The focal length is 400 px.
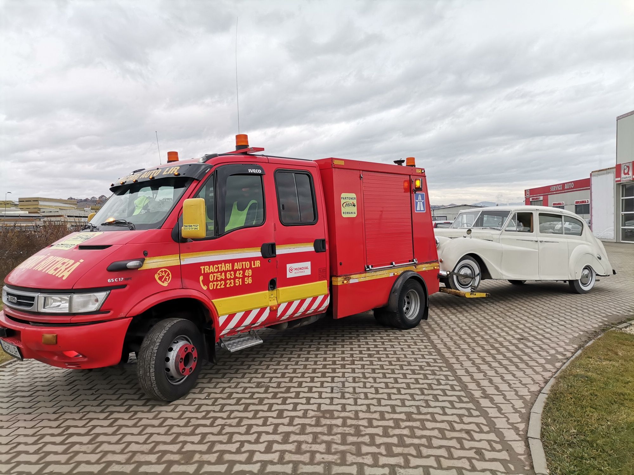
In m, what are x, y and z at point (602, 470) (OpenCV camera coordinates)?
(2.10, 1.71, 2.91)

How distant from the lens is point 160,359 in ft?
12.5

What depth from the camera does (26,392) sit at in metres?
4.48

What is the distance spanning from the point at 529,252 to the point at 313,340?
564 centimetres

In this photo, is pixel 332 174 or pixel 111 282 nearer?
pixel 111 282

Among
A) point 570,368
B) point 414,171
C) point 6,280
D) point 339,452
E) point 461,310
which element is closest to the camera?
point 339,452

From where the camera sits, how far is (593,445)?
3.21 metres

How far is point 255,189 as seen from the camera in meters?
4.73

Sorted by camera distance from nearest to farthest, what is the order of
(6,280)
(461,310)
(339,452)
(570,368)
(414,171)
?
(339,452) → (6,280) → (570,368) → (414,171) → (461,310)

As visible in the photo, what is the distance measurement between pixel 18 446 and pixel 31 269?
1.58 m

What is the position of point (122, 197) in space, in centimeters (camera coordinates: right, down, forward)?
(-230, -48, 469)

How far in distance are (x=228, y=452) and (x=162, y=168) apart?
309 centimetres

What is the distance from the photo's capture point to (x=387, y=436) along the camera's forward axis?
3.38m

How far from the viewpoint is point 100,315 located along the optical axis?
352cm

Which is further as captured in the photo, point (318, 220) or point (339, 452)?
point (318, 220)

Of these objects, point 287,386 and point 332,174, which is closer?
point 287,386

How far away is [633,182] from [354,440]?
27.3 m

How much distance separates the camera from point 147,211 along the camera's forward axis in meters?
4.20

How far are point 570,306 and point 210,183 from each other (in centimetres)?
792

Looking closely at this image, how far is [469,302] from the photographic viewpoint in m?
8.97

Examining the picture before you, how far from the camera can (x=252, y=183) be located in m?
4.72

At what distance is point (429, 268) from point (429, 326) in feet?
3.36

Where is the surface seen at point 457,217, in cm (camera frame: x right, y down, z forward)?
(357, -52, 1003)
